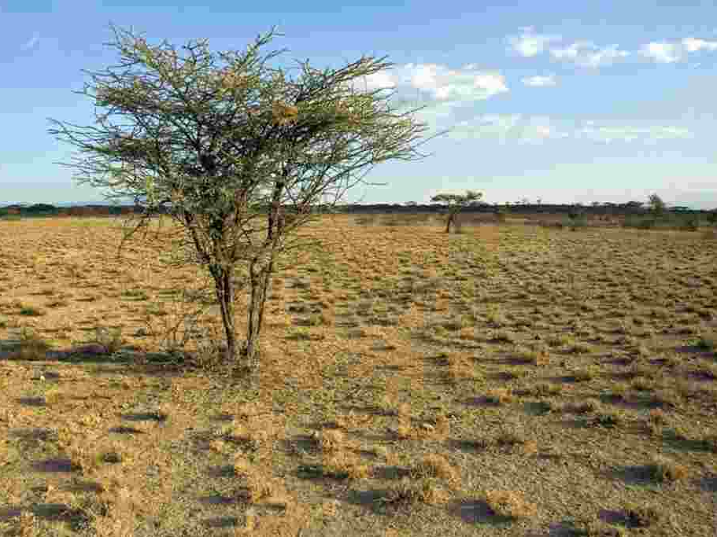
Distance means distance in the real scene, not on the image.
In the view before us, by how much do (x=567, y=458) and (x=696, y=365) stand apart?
4289mm

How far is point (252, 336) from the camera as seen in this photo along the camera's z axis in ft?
25.6

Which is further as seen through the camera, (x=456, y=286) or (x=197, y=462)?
(x=456, y=286)

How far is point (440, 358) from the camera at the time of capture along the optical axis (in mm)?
8792

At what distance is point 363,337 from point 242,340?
234cm

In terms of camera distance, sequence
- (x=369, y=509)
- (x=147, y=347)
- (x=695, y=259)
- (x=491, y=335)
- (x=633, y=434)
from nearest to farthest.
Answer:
(x=369, y=509), (x=633, y=434), (x=147, y=347), (x=491, y=335), (x=695, y=259)

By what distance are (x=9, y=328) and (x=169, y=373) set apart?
4.84m

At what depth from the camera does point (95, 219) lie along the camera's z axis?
237 ft

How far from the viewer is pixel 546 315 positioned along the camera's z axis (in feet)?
41.0

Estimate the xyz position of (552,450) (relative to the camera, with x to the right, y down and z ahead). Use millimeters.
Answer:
(1846, 1742, 5415)

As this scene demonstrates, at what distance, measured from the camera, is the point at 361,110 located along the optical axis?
22.8 ft

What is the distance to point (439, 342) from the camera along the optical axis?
9943mm

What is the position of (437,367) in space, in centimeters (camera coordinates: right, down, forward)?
(116, 146, 834)

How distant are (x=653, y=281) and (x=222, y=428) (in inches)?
632

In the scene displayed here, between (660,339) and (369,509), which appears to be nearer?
(369,509)

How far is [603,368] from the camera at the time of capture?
8.32 metres

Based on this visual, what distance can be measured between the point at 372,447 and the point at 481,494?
1.23 metres

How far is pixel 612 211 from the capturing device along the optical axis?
78370 millimetres

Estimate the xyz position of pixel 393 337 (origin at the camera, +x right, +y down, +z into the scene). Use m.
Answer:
(0.63, 1.26, 10.26)

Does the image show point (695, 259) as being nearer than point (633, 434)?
No

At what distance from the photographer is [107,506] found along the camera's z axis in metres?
4.13

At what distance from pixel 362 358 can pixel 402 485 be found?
13.7 ft

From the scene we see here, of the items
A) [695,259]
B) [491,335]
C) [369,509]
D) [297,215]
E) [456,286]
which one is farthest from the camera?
[695,259]
